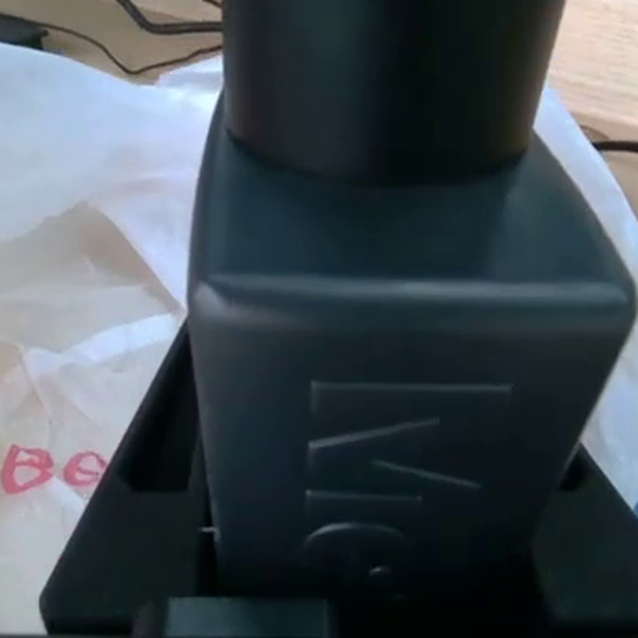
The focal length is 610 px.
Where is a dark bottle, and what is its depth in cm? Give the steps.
Pixel: (412, 295)
Edges: (188, 299), (635, 299)
Span in pixels = 635 - 188 = 447 px
True span: about 3.7 cm
Distance from the camera = focal length * true span / span in pixels = 610 * 3.7 / 447 = 5.0 cm
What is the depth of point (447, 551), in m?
0.07
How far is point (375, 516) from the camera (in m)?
0.07
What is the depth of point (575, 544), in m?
0.07
